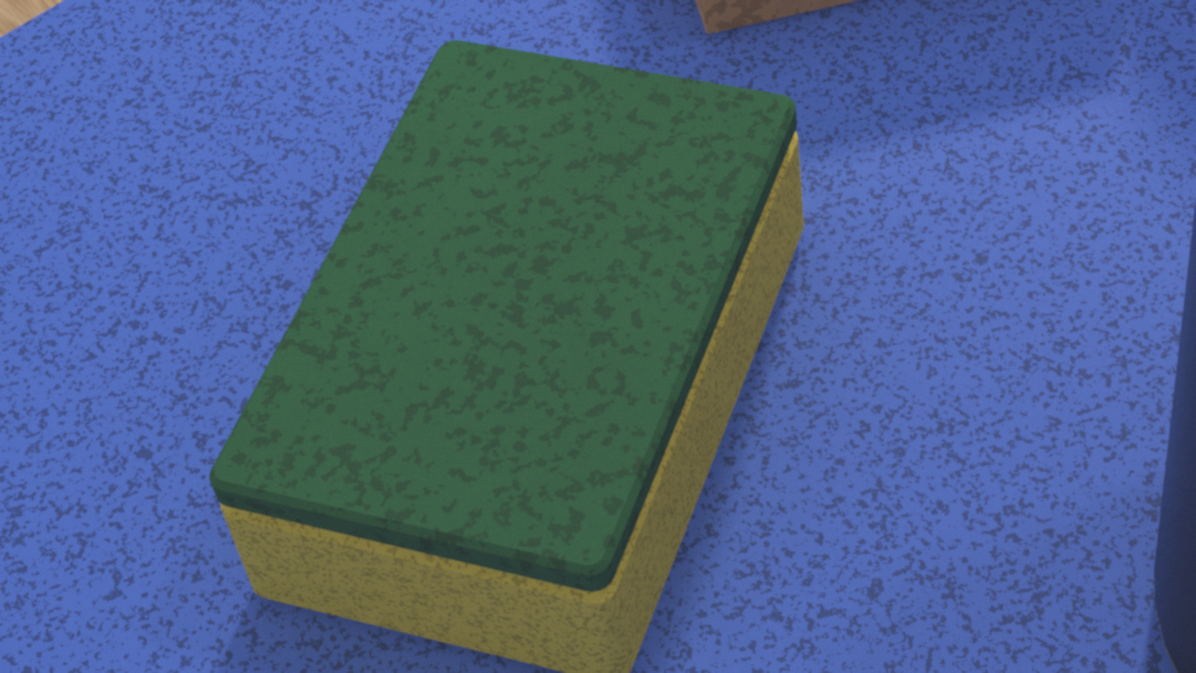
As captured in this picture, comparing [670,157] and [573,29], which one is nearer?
[670,157]

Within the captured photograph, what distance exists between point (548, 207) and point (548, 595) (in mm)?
66

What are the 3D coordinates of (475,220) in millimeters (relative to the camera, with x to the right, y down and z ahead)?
(-19, -18, 374)

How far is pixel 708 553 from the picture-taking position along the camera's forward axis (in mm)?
367

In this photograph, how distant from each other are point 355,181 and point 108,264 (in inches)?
1.76

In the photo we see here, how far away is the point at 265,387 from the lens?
0.357m

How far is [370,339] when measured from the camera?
0.361 meters

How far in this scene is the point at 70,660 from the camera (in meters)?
0.368

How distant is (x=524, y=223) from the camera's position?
14.64 inches

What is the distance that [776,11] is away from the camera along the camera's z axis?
43.6 cm

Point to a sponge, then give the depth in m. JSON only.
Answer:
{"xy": [519, 357], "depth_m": 0.355}

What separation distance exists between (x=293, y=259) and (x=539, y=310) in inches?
2.75

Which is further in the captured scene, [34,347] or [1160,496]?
[34,347]

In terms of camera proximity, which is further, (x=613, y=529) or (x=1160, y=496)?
(x=1160, y=496)

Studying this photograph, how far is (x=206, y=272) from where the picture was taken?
41.5cm

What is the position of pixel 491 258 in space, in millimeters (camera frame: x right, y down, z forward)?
(-16, -12, 368)

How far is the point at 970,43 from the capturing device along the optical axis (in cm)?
42.9

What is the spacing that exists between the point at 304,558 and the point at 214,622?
0.024m
